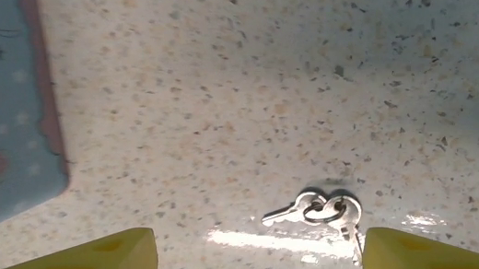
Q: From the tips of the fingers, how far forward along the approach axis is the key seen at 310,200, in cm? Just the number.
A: 4.6
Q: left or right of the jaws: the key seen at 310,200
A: right
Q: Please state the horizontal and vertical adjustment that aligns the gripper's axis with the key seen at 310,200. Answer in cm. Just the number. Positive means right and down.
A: [2.1, 2.3]
